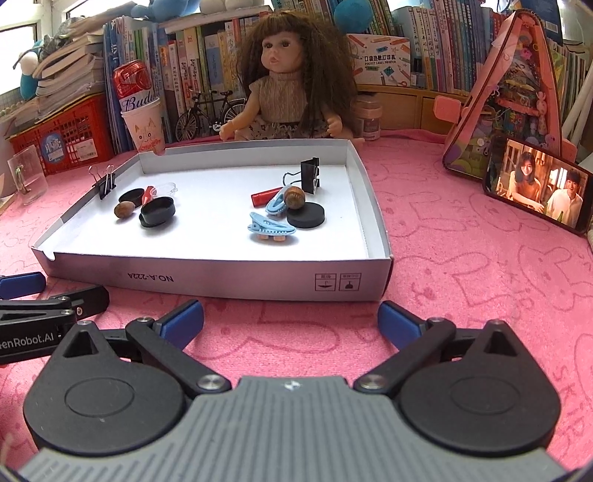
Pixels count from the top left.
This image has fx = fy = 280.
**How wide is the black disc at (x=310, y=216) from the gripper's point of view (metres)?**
Approx. 0.032 m

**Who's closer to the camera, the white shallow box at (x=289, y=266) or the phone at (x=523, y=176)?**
The white shallow box

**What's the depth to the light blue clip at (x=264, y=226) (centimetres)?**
Approx. 21.7 cm

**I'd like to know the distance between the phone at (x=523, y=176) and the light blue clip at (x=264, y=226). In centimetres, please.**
Approx. 30.5 cm

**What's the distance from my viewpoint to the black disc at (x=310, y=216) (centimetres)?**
Approx. 23.3 cm

